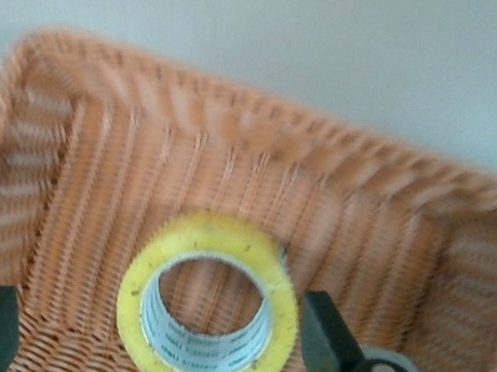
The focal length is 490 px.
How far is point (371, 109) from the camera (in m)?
0.337
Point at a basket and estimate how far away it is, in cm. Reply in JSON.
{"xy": [108, 140], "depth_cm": 35.0}
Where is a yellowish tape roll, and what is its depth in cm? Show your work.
Pixel: (196, 366)
Edge pixels: (120, 336), (289, 280)
Apparent size = √((289 − 120)² + (336 − 280)²) = 178 px
Actual size ≈ 11.3 cm
Depth = focal length × actual size ÷ apparent size = 490 × 11.3 ÷ 178 = 31.1 cm
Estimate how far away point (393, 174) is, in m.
0.294
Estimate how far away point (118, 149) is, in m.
0.350
